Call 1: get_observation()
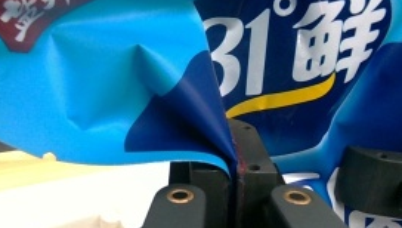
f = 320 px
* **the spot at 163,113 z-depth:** 3.2 in.
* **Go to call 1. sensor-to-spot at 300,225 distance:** 2.5 in.
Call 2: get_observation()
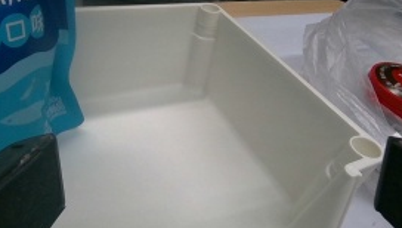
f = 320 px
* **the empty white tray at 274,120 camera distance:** 9.3 in.
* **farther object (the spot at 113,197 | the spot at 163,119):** The spot at 163,119.
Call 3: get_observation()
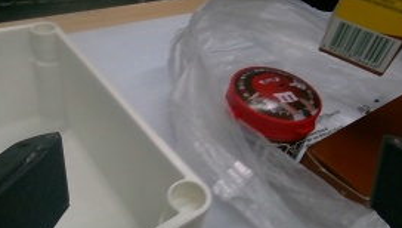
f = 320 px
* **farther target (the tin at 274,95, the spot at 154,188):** The tin at 274,95.
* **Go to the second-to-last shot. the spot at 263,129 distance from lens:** 9.7 in.
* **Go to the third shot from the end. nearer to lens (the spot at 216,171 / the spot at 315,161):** The spot at 216,171.
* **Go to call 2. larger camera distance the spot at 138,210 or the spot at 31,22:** The spot at 138,210.
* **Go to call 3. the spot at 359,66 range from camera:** 7.8 in.
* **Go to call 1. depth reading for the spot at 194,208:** 2.6 in.
